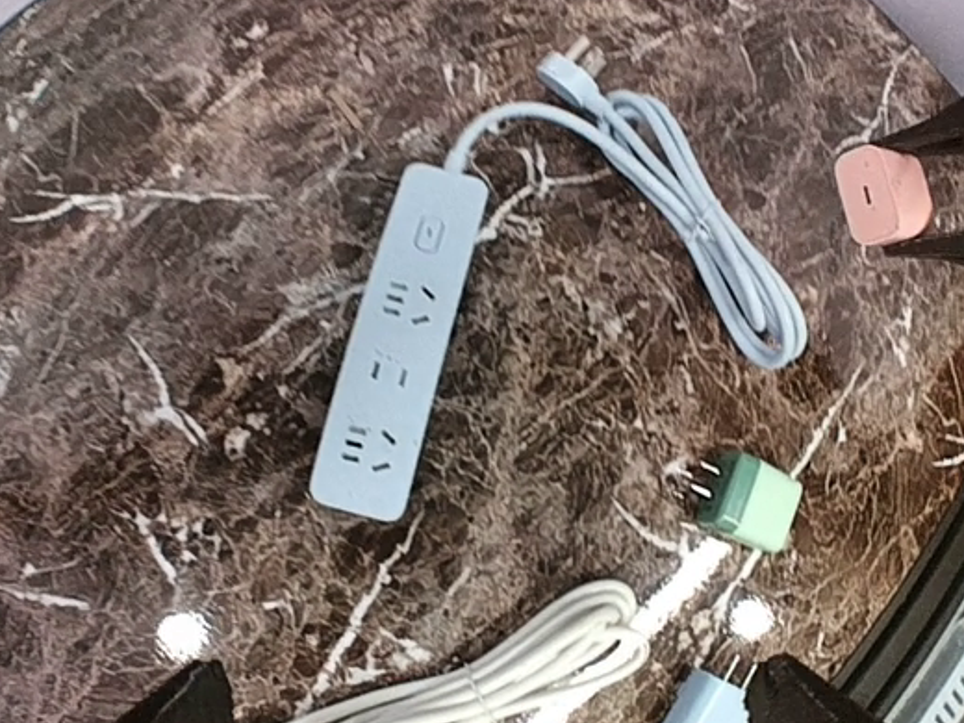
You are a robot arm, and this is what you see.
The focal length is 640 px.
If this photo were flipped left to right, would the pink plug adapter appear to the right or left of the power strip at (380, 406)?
left
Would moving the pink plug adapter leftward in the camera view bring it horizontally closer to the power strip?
yes
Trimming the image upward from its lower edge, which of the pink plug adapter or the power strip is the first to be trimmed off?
the power strip
